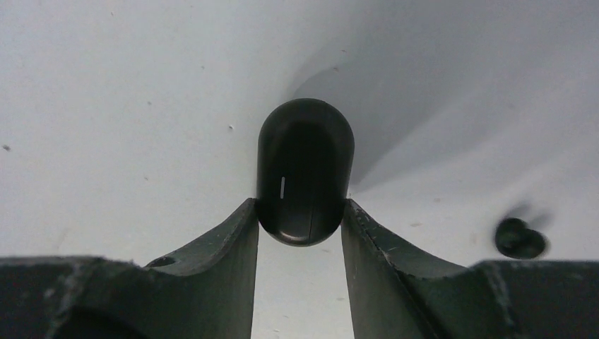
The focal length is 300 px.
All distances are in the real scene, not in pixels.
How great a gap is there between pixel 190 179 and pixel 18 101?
7.7cm

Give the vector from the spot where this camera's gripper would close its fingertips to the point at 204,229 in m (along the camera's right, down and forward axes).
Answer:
(-0.050, 0.013, 0.007)

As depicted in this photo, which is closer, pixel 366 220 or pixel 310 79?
pixel 366 220

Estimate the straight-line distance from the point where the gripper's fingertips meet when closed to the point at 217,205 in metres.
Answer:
0.04

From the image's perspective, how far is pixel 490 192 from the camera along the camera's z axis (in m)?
0.16

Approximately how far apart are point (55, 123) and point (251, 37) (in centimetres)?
9.5

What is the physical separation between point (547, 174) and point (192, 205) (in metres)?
0.19

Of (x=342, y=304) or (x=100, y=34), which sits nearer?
(x=100, y=34)

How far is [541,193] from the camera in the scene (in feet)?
0.54

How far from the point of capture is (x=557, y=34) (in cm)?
13.8

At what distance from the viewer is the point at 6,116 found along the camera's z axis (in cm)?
13.0

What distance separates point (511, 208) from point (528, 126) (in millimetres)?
47

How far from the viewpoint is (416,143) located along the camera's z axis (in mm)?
150

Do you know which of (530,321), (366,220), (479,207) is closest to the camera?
(530,321)

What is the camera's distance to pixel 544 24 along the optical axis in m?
0.14

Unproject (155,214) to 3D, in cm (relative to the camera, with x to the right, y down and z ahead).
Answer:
(-7.3, 2.2, 15.1)

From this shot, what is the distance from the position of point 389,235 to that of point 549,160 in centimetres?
12.3

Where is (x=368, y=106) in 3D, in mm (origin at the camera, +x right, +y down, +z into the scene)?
(31, -30, 142)

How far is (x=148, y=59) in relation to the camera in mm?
127

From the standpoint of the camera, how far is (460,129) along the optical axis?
0.15 meters

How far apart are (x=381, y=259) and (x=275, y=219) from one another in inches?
2.35

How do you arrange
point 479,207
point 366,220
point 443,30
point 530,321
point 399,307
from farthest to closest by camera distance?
point 479,207 > point 443,30 > point 366,220 > point 399,307 > point 530,321

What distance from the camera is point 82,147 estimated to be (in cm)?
13.7

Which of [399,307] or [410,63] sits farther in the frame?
[410,63]

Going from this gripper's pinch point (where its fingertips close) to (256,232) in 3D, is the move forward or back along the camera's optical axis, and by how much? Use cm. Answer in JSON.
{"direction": "back", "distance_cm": 1.9}

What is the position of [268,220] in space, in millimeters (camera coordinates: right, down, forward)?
(-14, 21, 130)

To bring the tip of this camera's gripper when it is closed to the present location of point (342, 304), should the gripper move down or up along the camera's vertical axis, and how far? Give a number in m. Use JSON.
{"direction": "down", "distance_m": 0.063}
